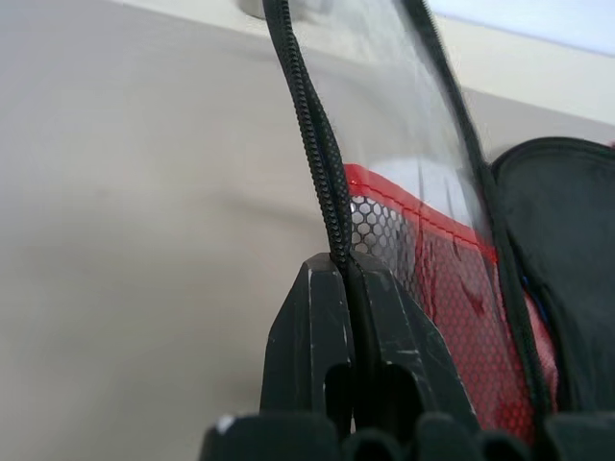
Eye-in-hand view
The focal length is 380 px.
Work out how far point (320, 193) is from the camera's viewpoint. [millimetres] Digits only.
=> 86
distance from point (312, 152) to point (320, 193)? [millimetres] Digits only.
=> 9
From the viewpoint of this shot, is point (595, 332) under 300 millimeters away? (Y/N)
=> Y.
